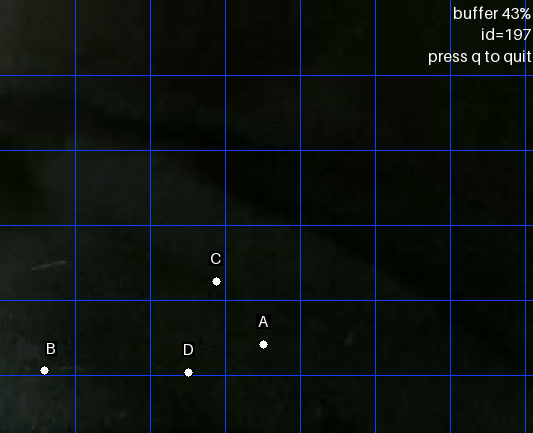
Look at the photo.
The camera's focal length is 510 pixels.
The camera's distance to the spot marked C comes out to 152 mm.
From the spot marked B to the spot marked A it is 76 mm.
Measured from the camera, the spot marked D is 156 mm away.
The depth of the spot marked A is 161 mm.
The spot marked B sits 155 mm from the camera.
